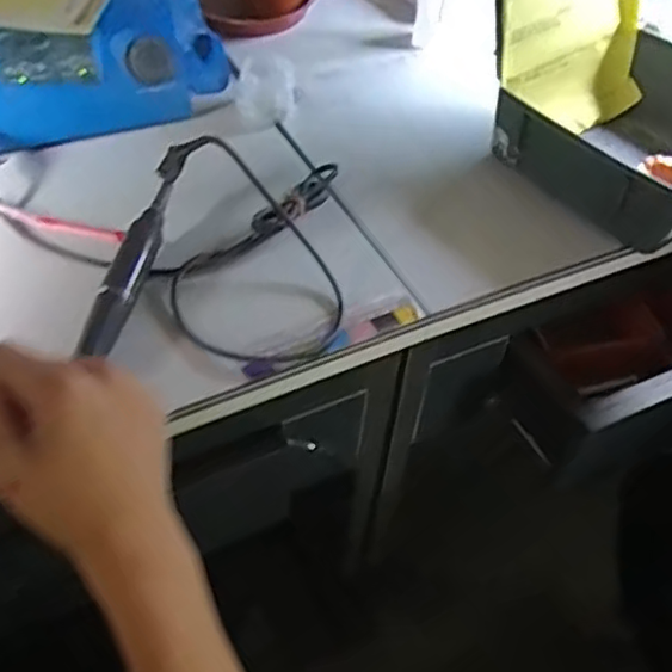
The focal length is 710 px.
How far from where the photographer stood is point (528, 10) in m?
0.57

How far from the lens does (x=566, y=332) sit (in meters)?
0.64

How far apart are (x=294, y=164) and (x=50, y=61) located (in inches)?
7.99

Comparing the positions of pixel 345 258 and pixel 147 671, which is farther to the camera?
pixel 345 258

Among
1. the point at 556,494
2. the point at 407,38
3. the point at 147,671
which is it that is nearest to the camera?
the point at 147,671

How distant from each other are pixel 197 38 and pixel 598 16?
321 mm

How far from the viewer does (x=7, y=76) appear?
557mm

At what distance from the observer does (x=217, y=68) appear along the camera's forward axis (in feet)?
2.06

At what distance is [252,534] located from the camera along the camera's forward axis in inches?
23.58

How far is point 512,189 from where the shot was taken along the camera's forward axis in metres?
0.62

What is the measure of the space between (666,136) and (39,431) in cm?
57.6

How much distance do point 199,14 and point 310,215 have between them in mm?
258

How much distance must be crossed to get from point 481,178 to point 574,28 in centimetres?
12.6

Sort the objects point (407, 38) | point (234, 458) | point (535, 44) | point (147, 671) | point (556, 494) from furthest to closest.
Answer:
point (556, 494)
point (407, 38)
point (535, 44)
point (234, 458)
point (147, 671)

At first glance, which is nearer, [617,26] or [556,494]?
[617,26]

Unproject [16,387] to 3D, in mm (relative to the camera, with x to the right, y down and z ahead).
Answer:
(-143, 23, 303)

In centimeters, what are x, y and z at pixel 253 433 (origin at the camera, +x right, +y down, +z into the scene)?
(-6.4, 7.6, 53.2)

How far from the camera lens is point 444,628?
94.4 centimetres

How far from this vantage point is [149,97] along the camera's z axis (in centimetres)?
60.5

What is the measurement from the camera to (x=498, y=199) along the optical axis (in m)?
0.62

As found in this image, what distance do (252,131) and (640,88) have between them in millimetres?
325

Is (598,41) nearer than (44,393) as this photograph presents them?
No

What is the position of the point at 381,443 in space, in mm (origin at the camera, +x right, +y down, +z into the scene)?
(39, 99, 634)
